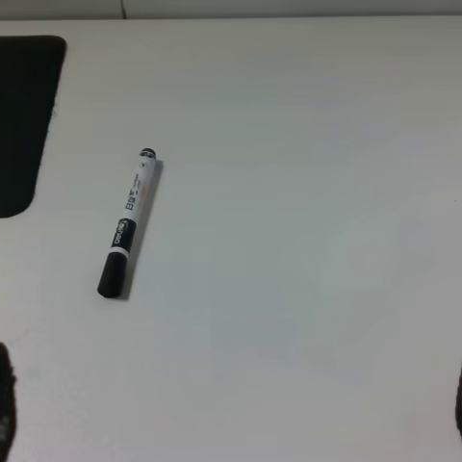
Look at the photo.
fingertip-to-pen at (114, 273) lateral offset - 7.5 centimeters to the left.
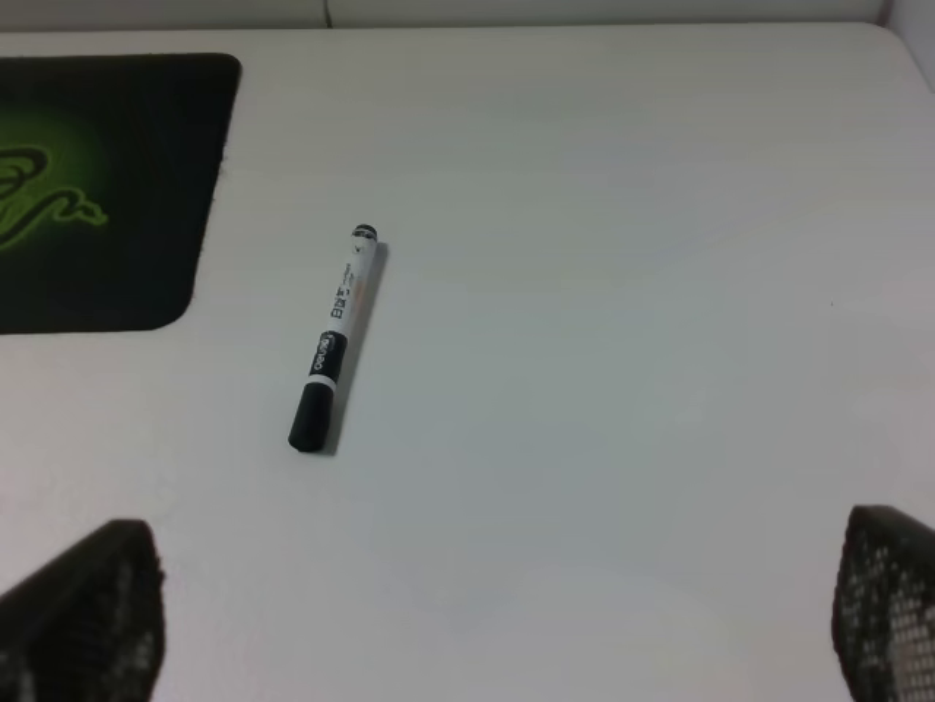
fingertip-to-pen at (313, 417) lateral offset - 7.5 centimeters to the left.
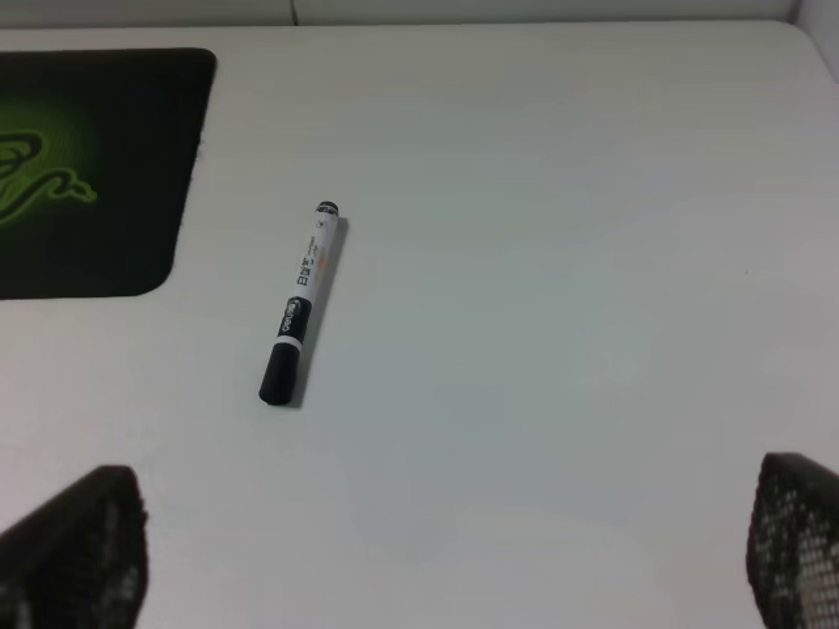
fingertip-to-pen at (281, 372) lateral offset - 7.5 centimeters to the left.
